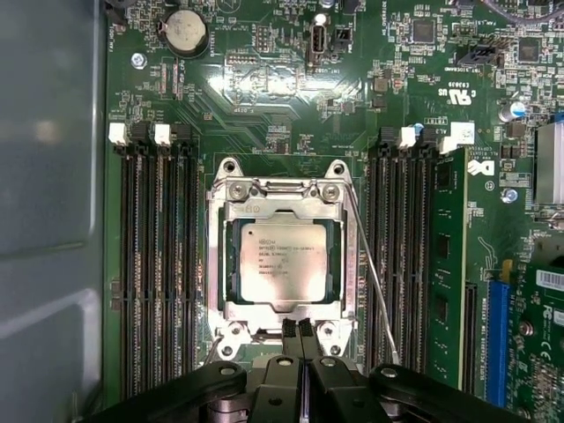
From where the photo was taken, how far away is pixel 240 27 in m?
0.180

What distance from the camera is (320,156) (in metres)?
0.183

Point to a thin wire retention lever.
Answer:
[376, 282]

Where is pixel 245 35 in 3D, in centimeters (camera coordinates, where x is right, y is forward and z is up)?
(-1.8, 18.0, 9.5)

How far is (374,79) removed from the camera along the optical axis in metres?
0.182

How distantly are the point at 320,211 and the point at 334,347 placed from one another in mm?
71

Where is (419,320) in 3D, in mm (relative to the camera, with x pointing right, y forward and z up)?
(74, 183, -54)

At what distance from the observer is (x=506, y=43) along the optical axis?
0.185 meters

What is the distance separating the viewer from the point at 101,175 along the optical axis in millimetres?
175

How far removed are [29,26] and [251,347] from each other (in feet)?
0.544

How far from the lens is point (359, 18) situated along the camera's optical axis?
0.183 metres

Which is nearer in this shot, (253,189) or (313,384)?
(313,384)

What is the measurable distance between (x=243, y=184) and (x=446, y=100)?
118 mm

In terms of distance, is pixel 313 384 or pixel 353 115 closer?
pixel 313 384

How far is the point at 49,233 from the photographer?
136 mm

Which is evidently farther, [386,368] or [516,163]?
[516,163]

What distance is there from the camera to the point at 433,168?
17.8 centimetres

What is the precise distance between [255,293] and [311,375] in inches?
2.59
